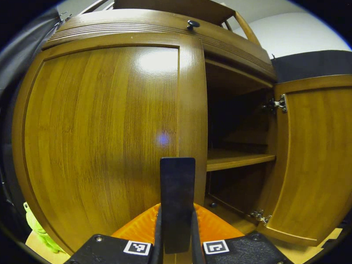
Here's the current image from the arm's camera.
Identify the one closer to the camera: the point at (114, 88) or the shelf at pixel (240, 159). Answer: Pretty sure it's the point at (114, 88).
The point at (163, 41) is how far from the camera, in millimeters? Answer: It's roughly 173 mm from the lens.
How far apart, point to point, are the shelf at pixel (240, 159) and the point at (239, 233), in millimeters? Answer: roughly 230 mm
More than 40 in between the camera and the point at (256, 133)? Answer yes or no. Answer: No.
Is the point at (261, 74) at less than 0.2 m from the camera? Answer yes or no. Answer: No.
